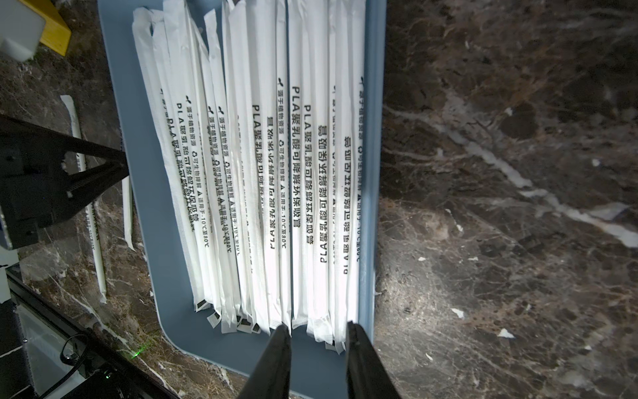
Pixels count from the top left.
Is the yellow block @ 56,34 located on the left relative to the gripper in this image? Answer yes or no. Yes
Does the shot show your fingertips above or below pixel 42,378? Above
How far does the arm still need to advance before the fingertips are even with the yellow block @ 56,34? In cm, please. 20.6 centimetres
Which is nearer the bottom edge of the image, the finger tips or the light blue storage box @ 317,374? The light blue storage box @ 317,374
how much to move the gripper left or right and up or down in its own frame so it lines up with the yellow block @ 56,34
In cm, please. 26.1 centimetres to the left, 13.1 centimetres up
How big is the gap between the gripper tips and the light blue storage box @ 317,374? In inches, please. 4.0 inches
